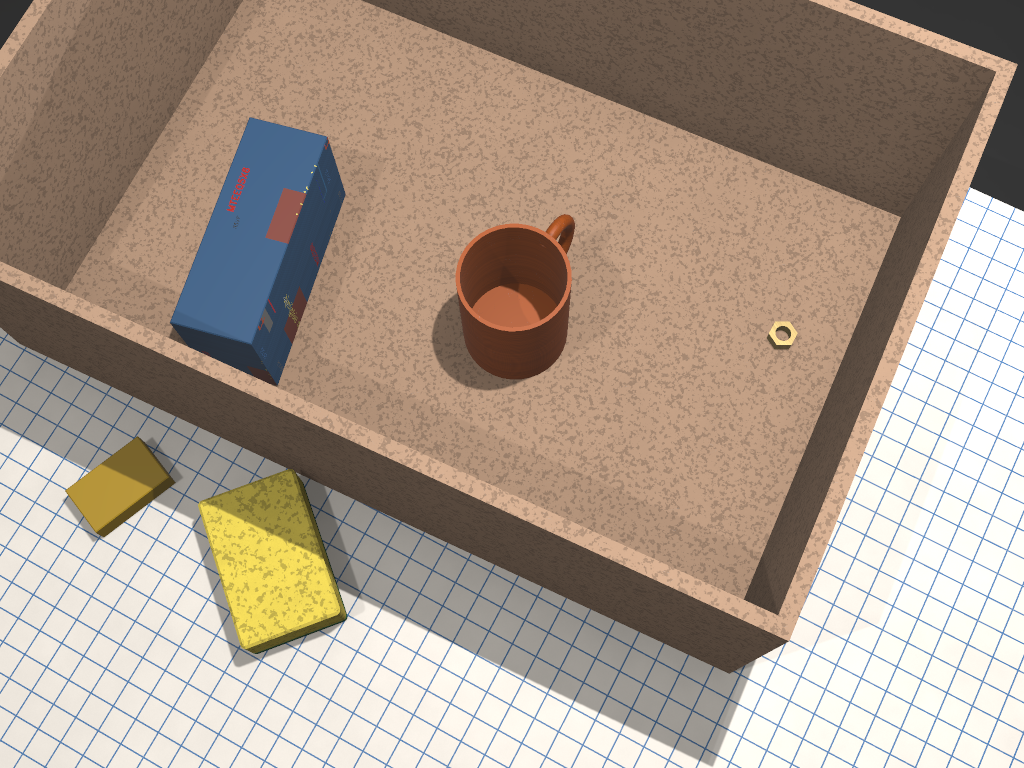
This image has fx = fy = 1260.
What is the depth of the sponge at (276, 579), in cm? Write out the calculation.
Actual span: about 11.6 cm
Opposite edges: (245, 485), (296, 638)
Span in pixels = sqrt((296 - 245)^2 + (638 - 485)^2) = 161 px
Depth = focal length * actual span / span in pixels = 1260 * 11.6 / 161 = 90.8 cm
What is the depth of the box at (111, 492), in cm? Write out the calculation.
Actual span: about 6.7 cm
Opposite edges: (83, 514), (157, 459)
Span in pixels = sqrt((157 - 83)^2 + (514 - 459)^2) = 92 px
Depth = focal length * actual span / span in pixels = 1260 * 6.7 / 92 = 91.8 cm
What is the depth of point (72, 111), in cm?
90.4
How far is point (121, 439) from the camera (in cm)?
96.5
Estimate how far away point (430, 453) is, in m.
0.955
